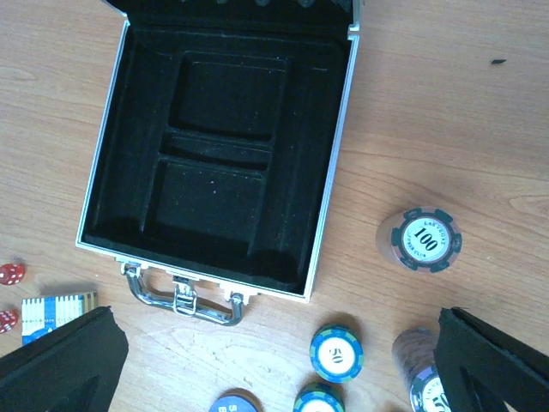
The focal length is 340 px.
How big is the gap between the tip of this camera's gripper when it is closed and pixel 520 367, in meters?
0.056

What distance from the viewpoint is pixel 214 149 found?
294 millimetres

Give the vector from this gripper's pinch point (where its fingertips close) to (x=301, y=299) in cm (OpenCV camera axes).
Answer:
(1.8, 3.5, 14.8)

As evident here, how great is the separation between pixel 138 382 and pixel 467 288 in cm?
28.8

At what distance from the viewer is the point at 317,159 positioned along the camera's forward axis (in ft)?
0.890

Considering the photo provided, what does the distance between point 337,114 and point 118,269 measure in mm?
239

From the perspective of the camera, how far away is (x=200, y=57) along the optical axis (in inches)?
11.78

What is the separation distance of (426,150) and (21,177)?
0.390m

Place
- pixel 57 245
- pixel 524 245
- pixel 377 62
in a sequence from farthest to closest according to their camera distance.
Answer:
1. pixel 57 245
2. pixel 377 62
3. pixel 524 245

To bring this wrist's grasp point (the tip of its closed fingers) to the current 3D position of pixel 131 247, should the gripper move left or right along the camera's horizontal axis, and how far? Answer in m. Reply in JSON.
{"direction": "left", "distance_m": 0.118}

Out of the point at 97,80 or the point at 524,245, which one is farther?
the point at 97,80

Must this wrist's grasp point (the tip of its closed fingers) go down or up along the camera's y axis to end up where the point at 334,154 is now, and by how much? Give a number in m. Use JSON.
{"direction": "up", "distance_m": 0.071}

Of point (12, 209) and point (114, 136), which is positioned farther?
point (12, 209)

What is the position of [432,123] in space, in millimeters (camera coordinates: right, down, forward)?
(126, -66, 268)

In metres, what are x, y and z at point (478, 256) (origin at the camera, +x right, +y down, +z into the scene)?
(0.154, 0.039, 0.253)

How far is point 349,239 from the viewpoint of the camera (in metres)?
0.273

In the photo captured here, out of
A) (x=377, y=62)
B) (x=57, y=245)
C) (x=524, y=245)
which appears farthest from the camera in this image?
(x=57, y=245)

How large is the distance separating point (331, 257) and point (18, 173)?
32.8 cm

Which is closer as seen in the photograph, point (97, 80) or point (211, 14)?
point (211, 14)

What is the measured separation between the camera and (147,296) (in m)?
0.294

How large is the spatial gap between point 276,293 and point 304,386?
0.289 feet

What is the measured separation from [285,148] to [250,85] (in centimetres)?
6.6

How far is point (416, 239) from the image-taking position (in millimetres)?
199

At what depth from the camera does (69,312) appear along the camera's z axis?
296 mm

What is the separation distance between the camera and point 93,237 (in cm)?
28.3

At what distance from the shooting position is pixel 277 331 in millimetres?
278

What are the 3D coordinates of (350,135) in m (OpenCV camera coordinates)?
(0.063, -0.059, 0.280)
